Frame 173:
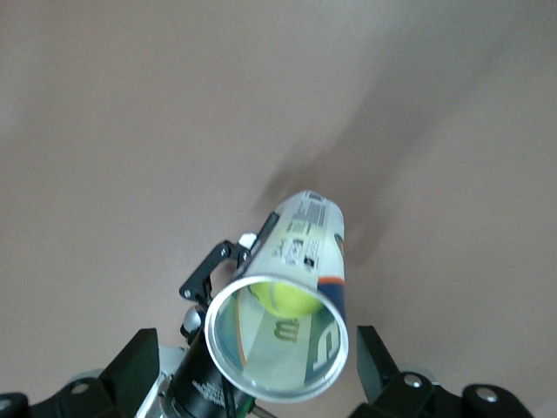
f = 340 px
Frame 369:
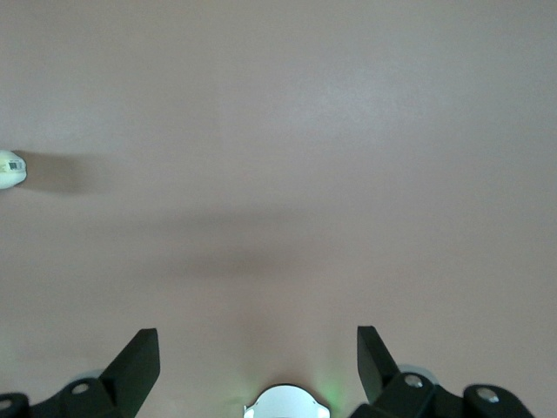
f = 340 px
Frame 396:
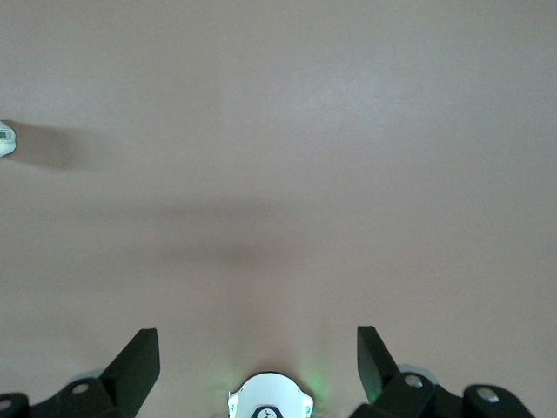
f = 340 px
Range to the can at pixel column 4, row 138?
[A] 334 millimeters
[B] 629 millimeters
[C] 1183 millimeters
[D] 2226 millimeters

B

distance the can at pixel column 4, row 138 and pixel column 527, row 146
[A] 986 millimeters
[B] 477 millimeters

A

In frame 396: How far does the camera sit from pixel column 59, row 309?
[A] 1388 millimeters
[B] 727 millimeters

B

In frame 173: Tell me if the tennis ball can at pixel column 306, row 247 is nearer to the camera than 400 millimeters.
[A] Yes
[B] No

A

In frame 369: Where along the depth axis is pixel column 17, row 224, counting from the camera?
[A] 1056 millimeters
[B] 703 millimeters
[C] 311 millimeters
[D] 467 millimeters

B

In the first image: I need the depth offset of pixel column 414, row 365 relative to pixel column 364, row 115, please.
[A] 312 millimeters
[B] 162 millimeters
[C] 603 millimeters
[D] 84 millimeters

D

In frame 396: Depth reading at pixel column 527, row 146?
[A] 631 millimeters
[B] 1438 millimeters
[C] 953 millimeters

A

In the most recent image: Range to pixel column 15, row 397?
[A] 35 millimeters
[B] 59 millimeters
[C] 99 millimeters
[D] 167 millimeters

C

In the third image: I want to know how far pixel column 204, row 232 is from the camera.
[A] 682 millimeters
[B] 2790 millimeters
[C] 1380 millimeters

A

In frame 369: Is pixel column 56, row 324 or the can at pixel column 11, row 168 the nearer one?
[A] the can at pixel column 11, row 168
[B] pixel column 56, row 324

A

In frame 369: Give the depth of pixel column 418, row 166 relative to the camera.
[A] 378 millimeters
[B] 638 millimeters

B

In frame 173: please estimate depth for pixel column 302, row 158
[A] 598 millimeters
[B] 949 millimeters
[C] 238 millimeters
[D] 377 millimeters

D

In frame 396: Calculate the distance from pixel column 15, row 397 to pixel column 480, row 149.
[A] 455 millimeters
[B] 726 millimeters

B

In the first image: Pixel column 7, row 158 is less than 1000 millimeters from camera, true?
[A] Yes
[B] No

A

